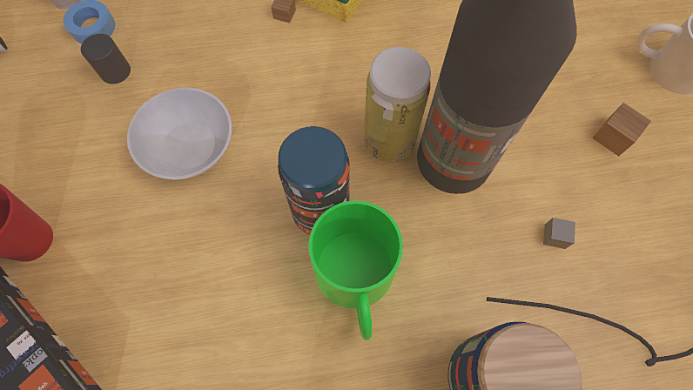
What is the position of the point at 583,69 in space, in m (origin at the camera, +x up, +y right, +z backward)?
(0.160, 0.302, -0.623)

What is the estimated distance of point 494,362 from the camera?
0.377 m

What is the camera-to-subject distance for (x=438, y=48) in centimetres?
63.6

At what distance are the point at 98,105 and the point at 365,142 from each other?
0.325 meters

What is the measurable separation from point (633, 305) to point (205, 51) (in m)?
0.578

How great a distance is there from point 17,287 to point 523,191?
0.554 m

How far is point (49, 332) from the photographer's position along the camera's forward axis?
1.637ft

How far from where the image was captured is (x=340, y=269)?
52.8cm

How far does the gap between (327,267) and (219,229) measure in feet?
0.416

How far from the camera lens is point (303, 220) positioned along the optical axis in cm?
49.9

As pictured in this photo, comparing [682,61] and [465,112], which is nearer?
[465,112]

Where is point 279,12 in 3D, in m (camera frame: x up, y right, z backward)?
(0.233, -0.085, -0.636)

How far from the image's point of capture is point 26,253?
0.514 m

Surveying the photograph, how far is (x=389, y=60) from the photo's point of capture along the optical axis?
0.462 m

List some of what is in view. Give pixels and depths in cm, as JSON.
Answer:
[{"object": "cube", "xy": [559, 233], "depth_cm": 52.0}, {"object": "jar", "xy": [395, 103], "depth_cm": 45.8}, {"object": "cylinder", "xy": [105, 58], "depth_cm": 57.5}]

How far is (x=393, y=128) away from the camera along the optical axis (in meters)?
0.498
